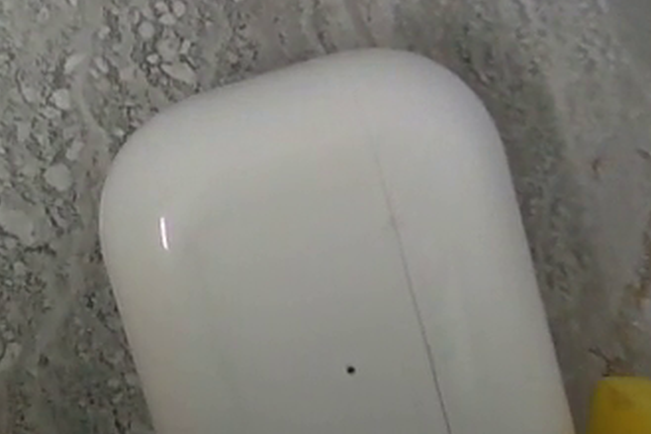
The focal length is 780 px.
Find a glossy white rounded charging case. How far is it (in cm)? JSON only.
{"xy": [313, 244], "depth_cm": 7.7}
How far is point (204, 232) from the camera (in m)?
0.078
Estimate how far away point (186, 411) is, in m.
0.081
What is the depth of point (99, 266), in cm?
9.6
